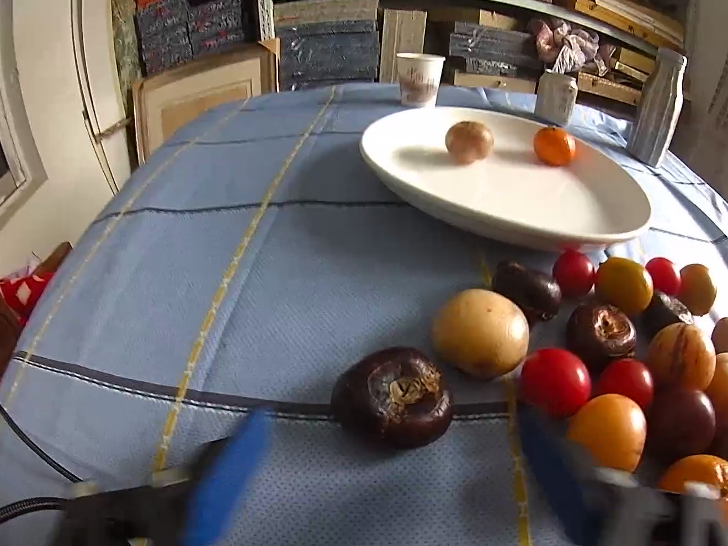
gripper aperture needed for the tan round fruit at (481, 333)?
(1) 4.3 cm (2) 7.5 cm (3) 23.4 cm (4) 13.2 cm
(1) 4.3 cm
